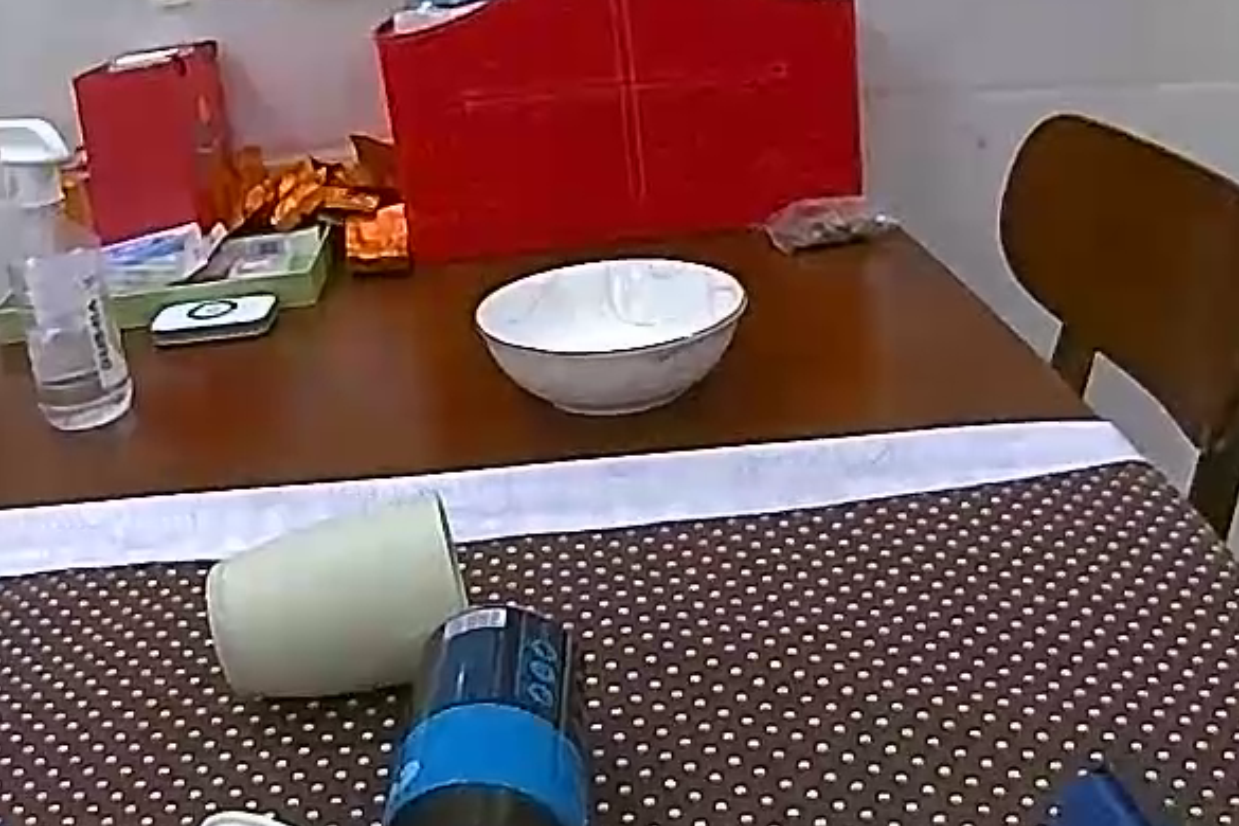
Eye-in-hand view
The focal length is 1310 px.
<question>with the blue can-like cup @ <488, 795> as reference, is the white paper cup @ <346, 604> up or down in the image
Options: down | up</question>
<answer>up</answer>
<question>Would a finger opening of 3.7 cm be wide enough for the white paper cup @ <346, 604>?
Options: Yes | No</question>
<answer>No</answer>
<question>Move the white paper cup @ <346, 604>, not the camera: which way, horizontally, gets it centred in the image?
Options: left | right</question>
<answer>right</answer>
